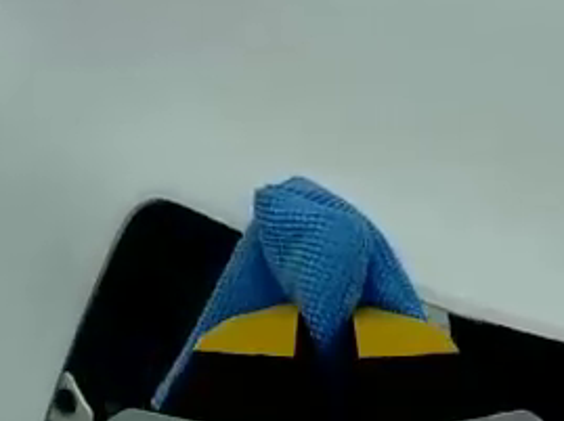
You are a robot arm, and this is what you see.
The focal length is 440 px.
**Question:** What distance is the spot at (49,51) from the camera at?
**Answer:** Its depth is about 7.8in.

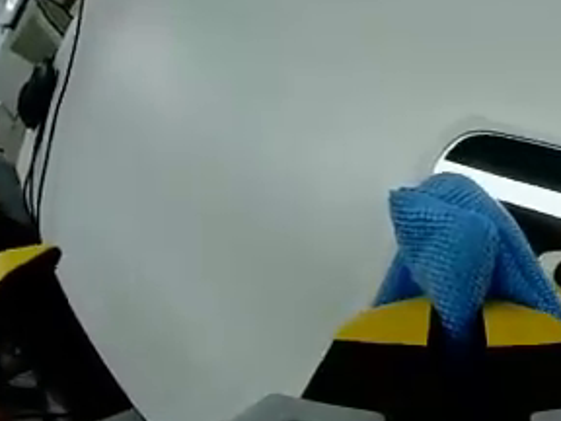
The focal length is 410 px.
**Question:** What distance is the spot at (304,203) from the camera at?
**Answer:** Its depth is about 7.5in.

